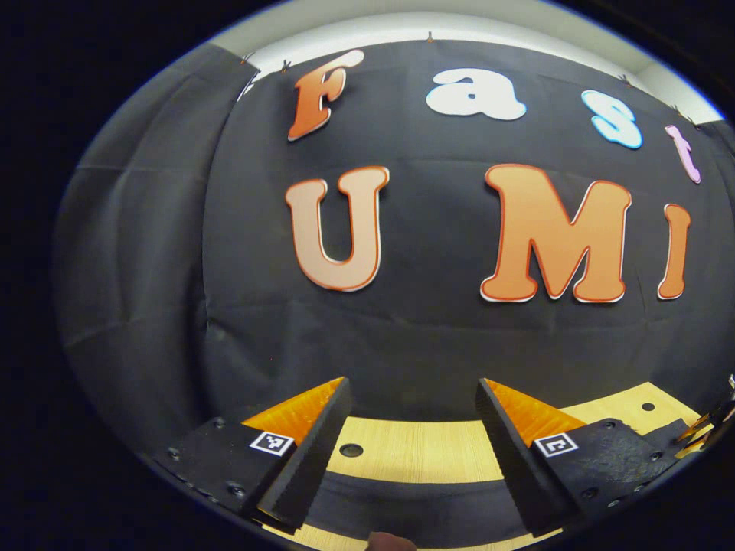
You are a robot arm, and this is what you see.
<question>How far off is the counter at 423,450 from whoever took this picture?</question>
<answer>46.5cm</answer>
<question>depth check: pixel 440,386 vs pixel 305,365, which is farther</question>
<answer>pixel 305,365</answer>
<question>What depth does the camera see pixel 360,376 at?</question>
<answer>61.9cm</answer>
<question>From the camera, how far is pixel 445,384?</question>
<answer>55.3cm</answer>
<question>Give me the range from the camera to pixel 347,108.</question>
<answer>52.6cm</answer>
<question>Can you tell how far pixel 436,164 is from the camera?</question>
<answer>47.8cm</answer>
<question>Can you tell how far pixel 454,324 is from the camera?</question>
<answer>52.8cm</answer>
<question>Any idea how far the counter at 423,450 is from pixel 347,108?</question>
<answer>104.7cm</answer>
